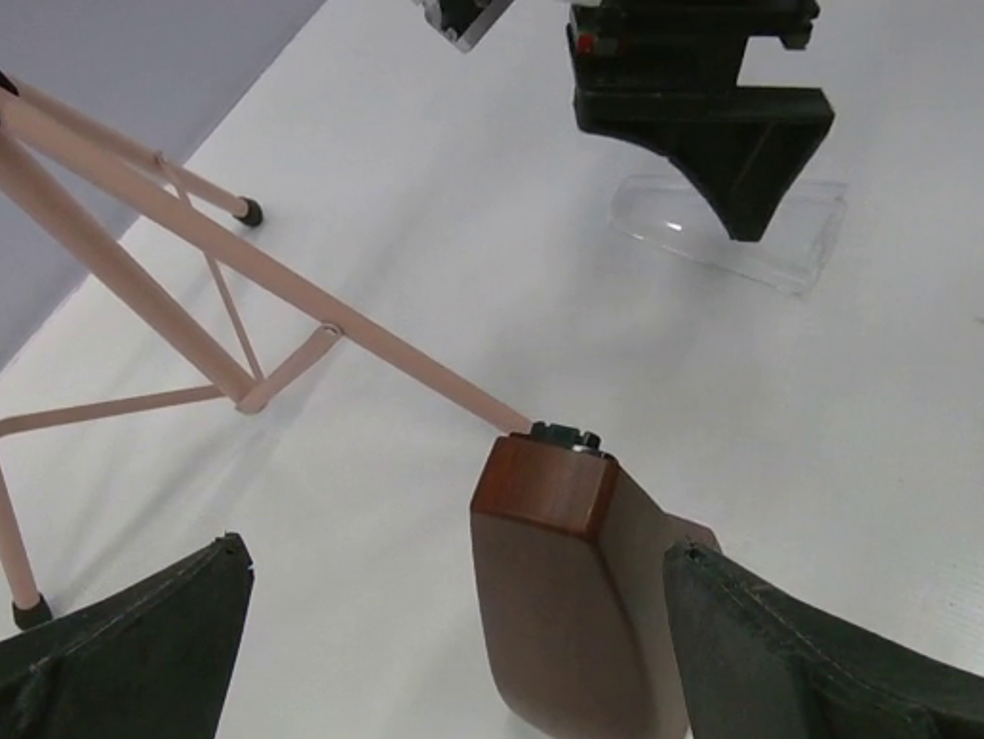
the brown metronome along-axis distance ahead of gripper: 34 mm
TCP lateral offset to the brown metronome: 29 mm right
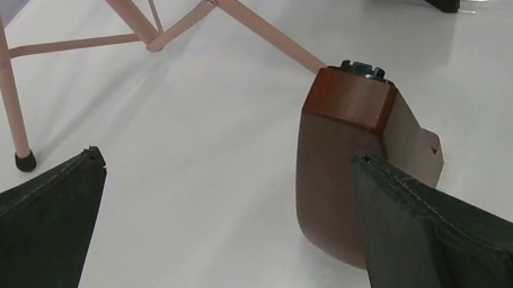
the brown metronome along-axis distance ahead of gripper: 43 mm
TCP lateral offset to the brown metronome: 55 mm right
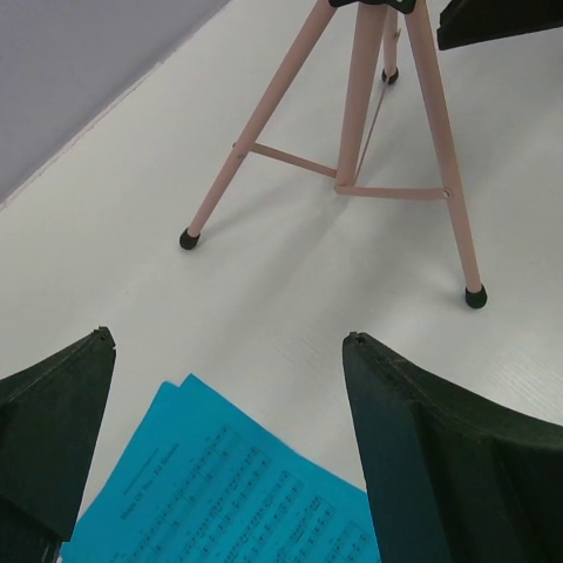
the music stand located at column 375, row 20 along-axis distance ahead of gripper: 237 mm
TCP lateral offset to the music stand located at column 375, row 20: 88 mm right
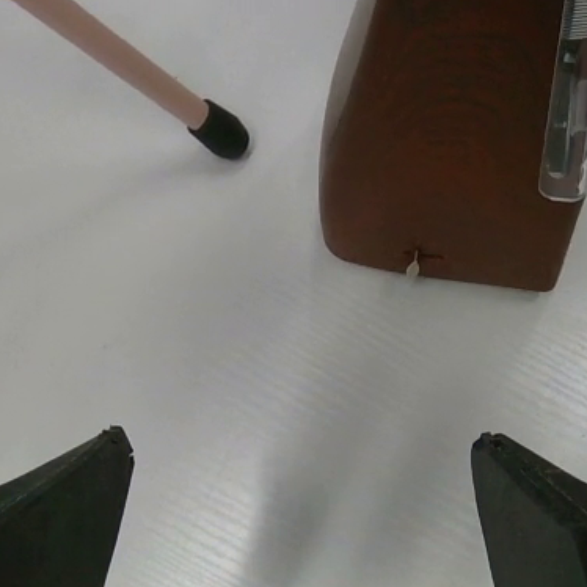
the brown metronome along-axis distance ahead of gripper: 107 mm
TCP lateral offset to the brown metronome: 50 mm right
